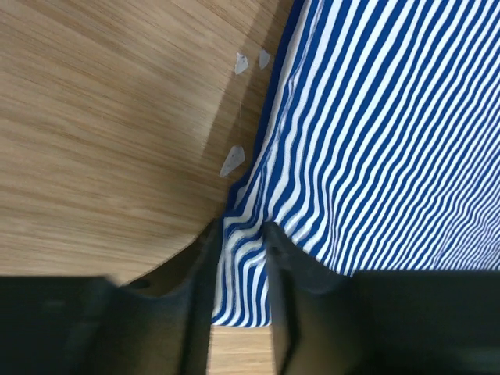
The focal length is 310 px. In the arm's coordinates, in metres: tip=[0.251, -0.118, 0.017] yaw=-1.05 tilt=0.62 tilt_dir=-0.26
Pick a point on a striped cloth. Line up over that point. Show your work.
Striped cloth: pixel (375, 141)
Going straight down, the gripper lands at: (243, 226)
Offset right in the picture: about 0.081 m
Offset up in the picture: about 0.032 m
Picture right, in the arm's axes = (cos(yaw), sin(yaw)) = (cos(-1.05), sin(-1.05)) = (0.498, -0.867)
Picture up, in the arm's axes = (-sin(yaw), cos(yaw)) = (0.867, 0.498)
Move = offset right * picture right + offset up * picture up = 0.081 * (0.498, -0.867) + 0.032 * (0.867, 0.498) = (0.068, -0.054) m
New position = tip + move = (0.251, -0.118) + (0.068, -0.054) = (0.319, -0.172) m
Distance to move = sqrt(0.068^2 + (-0.054)^2) = 0.087 m
Lined up before moving (within 0.02 m)? 0.087 >= 0.02, so no
